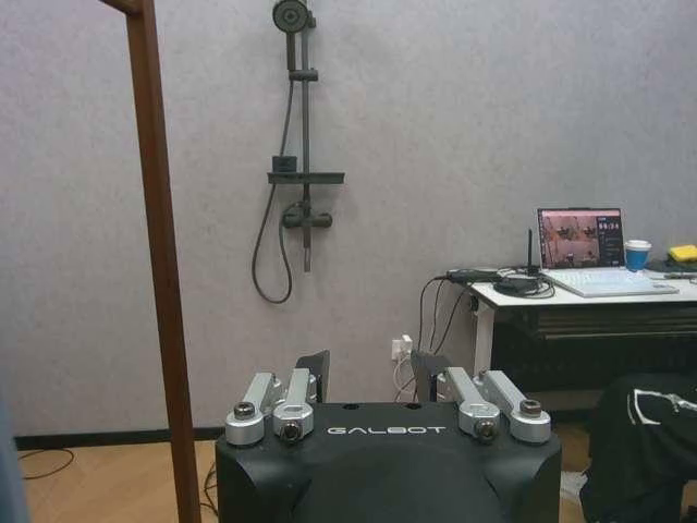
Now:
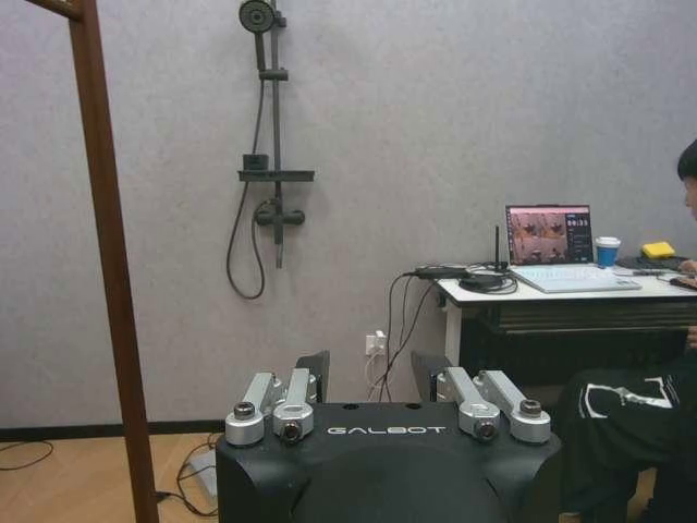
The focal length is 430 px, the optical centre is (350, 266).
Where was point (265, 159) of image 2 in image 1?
[294, 161]
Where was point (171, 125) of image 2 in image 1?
[198, 126]
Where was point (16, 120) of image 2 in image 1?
[40, 121]
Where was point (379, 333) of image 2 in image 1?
[406, 338]
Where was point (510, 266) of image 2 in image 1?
[542, 269]
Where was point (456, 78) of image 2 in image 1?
[486, 80]
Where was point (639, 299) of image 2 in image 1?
[678, 303]
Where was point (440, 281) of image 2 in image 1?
[474, 285]
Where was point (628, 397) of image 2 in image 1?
[681, 403]
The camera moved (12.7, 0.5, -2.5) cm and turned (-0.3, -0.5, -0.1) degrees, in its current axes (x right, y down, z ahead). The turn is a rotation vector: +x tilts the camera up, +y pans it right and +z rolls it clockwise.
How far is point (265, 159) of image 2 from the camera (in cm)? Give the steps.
Same point in image 1: (294, 161)
Lens distortion: small
Without the rotation = (294, 161) rotated by (0.3, 0.5, 0.1) degrees = (298, 159)
Parallax in x = 298 − 265 = 33 px
Pixels from centre = 298 − 350 = -52 px
Depth = (focal length × move right − pixels from centre × move ahead) / parallax = (430 × 12.7 − (-52) × (-2.5)) / 33 = (5461 − 130) / 33 = 5331 / 33 = 161.5 cm
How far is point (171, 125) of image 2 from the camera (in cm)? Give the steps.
Same point in image 1: (198, 126)
Lens distortion: small
Without the rotation = (198, 126) rotated by (0.3, 0.5, 0.1) degrees = (202, 124)
Parallax in x = 202 − 171 = 31 px
Pixels from centre = 202 − 350 = -148 px
Depth = (focal length × move right − pixels from centre × move ahead) / parallax = (430 × 12.7 − (-148) × (-2.5)) / 31 = (5461 − 370) / 31 = 5091 / 31 = 164.2 cm
